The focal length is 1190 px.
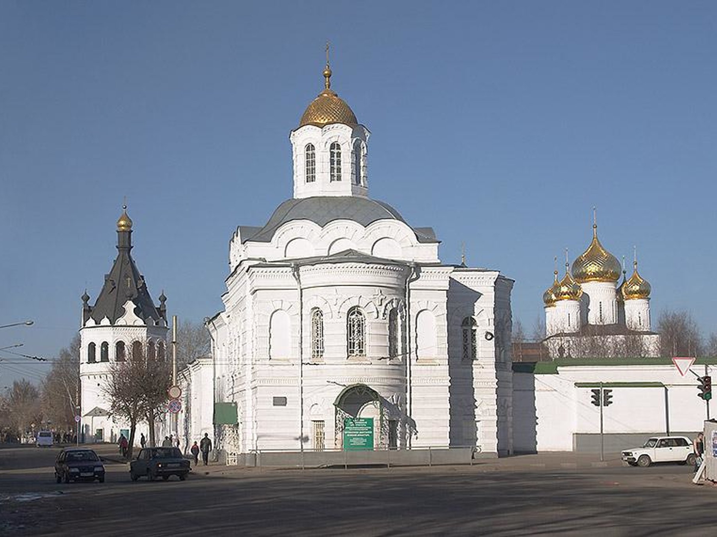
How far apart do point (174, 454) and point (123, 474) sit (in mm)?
8499

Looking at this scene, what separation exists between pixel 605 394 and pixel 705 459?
767 inches

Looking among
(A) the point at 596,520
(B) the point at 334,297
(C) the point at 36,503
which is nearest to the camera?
(A) the point at 596,520

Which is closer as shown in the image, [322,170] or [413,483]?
[413,483]

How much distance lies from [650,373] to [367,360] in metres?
16.1

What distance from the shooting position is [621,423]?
188ft

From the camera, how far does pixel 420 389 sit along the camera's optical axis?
173ft

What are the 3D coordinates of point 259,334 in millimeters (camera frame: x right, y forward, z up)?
(-4280, 51619, -2879)

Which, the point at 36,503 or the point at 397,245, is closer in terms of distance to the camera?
the point at 36,503

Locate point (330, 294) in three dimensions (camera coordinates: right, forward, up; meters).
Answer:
(-1.20, 50.81, -1.13)

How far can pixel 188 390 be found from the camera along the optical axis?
78733mm

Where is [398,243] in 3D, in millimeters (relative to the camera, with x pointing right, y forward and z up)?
(1814, 54596, 1141)

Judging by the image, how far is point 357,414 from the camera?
50.8 m

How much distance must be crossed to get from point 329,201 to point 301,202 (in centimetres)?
138

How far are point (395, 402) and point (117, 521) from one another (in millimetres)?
28254

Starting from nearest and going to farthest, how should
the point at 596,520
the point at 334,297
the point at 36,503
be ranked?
the point at 596,520 → the point at 36,503 → the point at 334,297

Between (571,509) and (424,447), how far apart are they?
2696 cm

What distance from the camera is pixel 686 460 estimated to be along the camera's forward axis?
4771 centimetres

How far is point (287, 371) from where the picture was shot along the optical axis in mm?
51402

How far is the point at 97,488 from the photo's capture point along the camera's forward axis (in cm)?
3721

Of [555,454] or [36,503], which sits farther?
[555,454]

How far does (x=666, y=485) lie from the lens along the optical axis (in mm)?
33388

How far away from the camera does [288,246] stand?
54.5m
